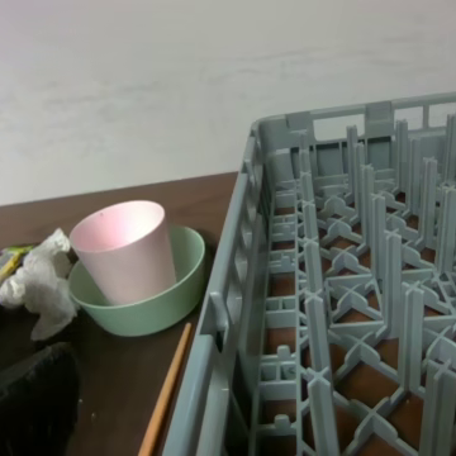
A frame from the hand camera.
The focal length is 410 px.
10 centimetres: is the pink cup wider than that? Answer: no
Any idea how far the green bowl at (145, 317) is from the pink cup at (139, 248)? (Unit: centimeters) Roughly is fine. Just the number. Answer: 6
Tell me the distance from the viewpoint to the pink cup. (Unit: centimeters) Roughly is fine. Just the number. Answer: 30
